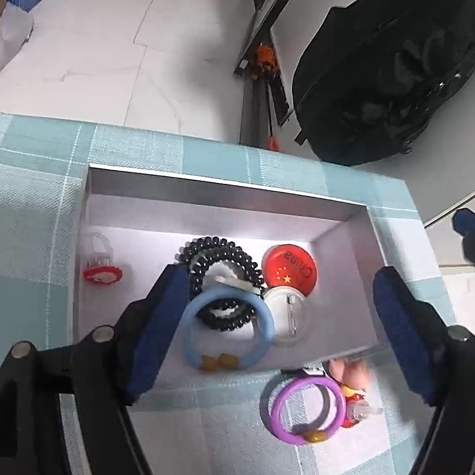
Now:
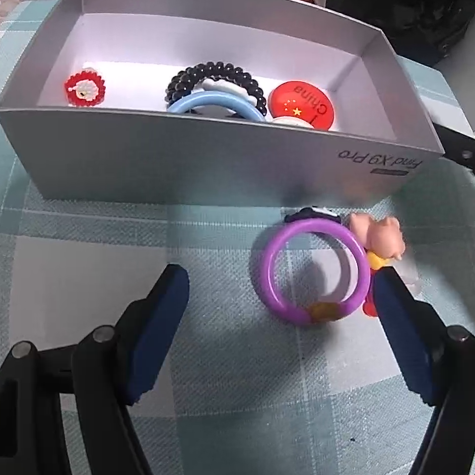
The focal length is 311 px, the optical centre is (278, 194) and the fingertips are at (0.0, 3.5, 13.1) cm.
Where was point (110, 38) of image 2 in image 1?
[117, 215]
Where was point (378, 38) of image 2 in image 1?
[361, 211]
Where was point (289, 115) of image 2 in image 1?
[281, 284]
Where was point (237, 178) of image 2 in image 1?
[254, 366]
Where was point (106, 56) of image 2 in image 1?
[114, 228]
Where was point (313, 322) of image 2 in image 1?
[307, 442]
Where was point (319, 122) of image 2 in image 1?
[305, 286]
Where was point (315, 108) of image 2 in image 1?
[301, 272]
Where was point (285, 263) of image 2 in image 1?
[284, 404]
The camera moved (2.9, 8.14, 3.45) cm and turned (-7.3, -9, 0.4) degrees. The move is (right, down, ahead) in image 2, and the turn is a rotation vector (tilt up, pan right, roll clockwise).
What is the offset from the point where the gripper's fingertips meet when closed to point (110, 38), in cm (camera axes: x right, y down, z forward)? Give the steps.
Same point in image 1: (117, 215)
Lens distortion: too large to triangulate
Depth by eye ≈ 14.5 cm
Right of the camera ≈ -9.8 cm
Down from the camera ≈ -9.1 cm
Offset = (right, down, depth) − fingertips = (-9.8, -9.1, 14.5) − (0.0, 3.5, 13.1) = (-9.8, -12.6, 1.4) cm
Between the fingers? no
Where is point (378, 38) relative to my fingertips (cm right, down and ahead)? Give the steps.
Same point in image 1: (361, 211)
Lens distortion: too large to triangulate
Depth by eye ≈ 17.1 cm
Right of the camera ≈ 6.3 cm
Down from the camera ≈ -9.9 cm
Offset = (right, down, depth) − fingertips = (6.3, -9.9, 17.1) − (0.0, 3.5, 13.1) = (6.3, -13.4, 4.0) cm
Between the fingers? no
